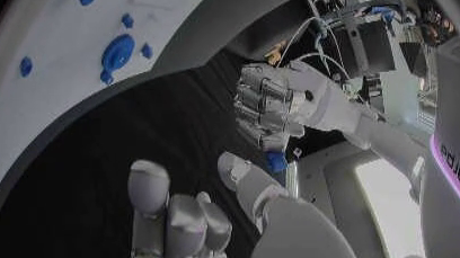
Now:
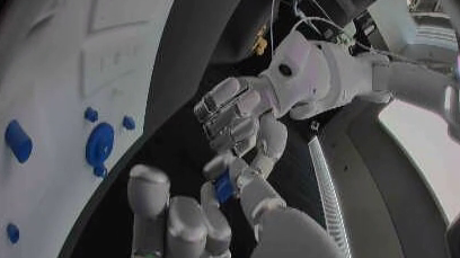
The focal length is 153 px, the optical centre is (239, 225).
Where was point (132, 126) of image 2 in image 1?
[148, 56]
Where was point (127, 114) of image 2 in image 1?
[149, 43]
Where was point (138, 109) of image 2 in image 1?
[158, 46]
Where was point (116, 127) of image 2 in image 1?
[136, 48]
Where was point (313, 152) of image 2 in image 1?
[290, 174]
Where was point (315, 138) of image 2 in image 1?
[294, 162]
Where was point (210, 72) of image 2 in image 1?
[220, 54]
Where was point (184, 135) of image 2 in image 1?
[177, 100]
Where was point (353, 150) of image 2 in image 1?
[324, 187]
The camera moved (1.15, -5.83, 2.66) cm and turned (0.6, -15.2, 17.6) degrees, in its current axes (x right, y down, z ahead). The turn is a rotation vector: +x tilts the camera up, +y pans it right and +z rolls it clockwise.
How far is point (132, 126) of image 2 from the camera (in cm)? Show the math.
Match in image 1: (148, 56)
Lens distortion: too large to triangulate
Depth: about 22.5 cm
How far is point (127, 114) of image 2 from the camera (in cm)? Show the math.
Match in image 1: (149, 43)
Lens distortion: too large to triangulate
Depth: about 21.8 cm
